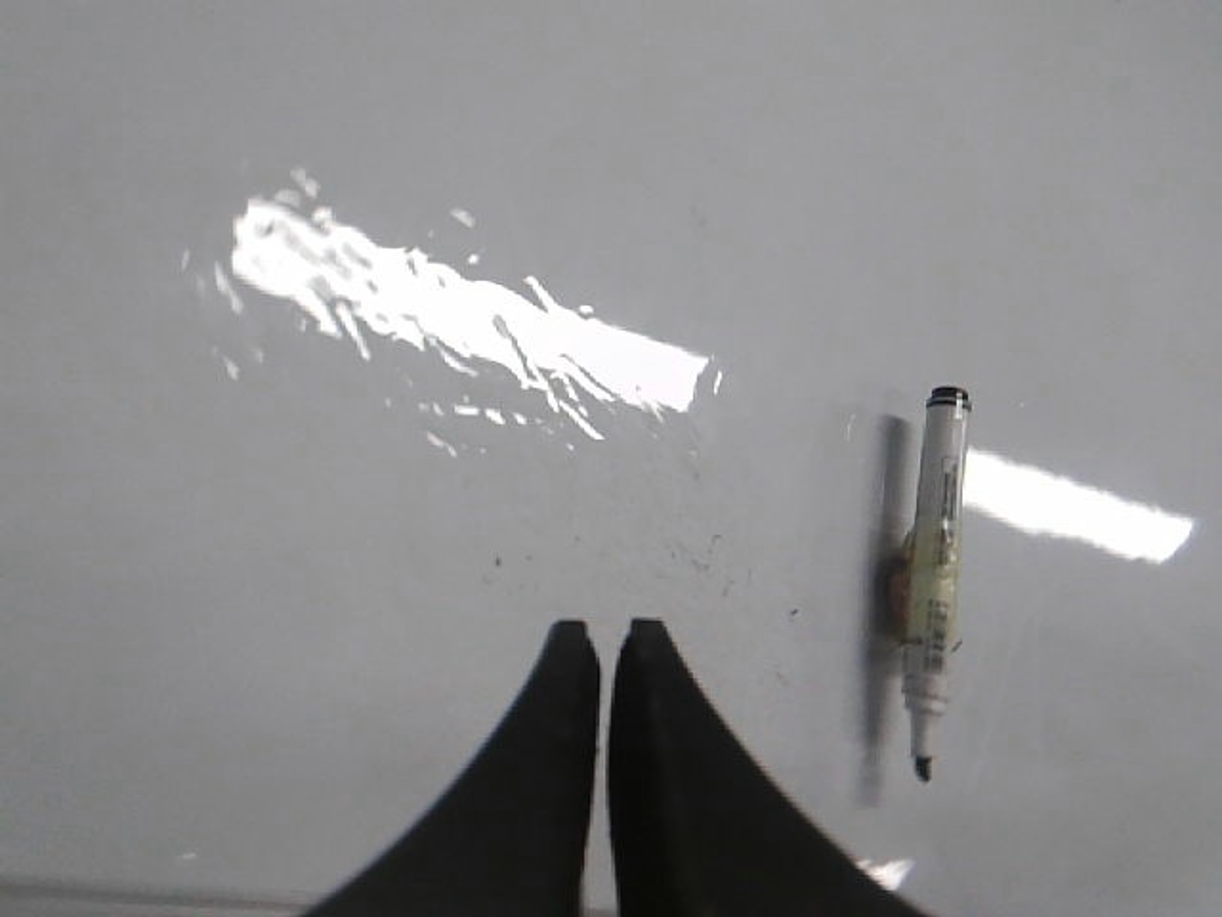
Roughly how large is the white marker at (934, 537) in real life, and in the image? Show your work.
True size ≈ 13.4 cm
Edges: (921, 778), (943, 387)
Size in the image = √((943 - 921)² + (778 - 387)²) = 392 px
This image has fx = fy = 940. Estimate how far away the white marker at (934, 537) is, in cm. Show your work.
Depth = focal length · true size / size in the image = 940 · 13.4 / 392 = 32.1 cm
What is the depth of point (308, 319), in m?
0.249
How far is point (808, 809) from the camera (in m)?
0.293
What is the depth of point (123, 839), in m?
0.205
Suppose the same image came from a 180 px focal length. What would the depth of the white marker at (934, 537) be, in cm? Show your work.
Depth = focal length · true size / size in the image = 180 · 13.4 / 392 = 6.2 cm
